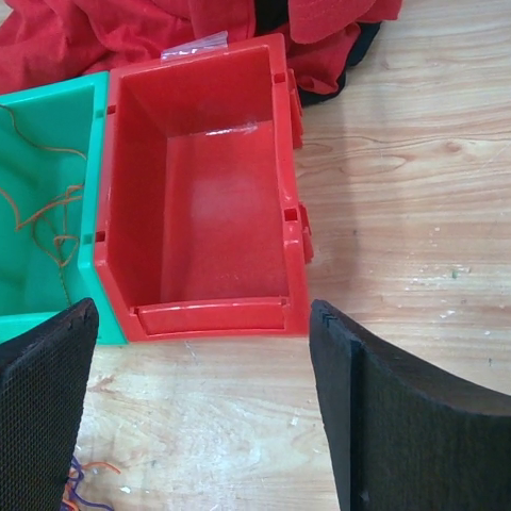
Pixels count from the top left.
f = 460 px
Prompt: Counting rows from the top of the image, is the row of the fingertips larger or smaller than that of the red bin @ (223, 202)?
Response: larger

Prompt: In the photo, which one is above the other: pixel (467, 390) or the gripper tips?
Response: the gripper tips

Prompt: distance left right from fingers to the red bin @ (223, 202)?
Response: right: 0.6 cm

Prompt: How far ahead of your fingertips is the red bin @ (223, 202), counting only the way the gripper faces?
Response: 16.8 cm

